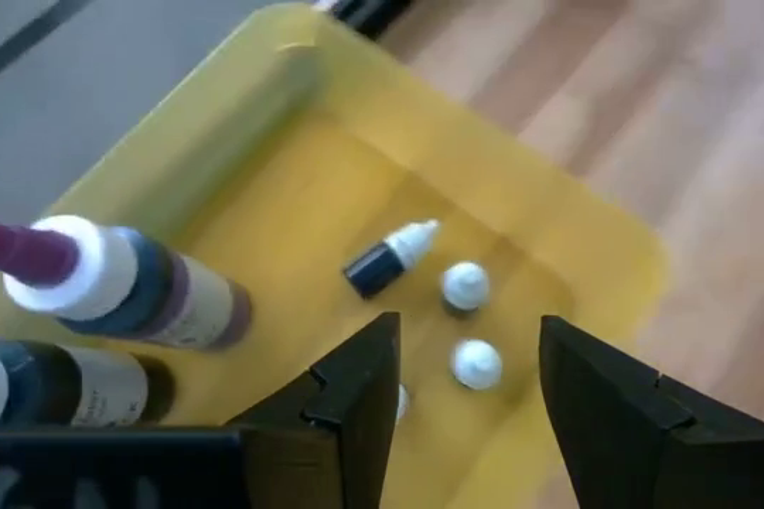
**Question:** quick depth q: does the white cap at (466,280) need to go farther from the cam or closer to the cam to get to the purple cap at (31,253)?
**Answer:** Closer

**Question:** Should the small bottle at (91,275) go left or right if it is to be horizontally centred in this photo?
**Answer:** Right

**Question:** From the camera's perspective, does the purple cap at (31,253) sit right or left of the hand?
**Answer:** Left

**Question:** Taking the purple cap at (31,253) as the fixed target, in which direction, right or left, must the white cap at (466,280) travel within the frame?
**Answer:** Left

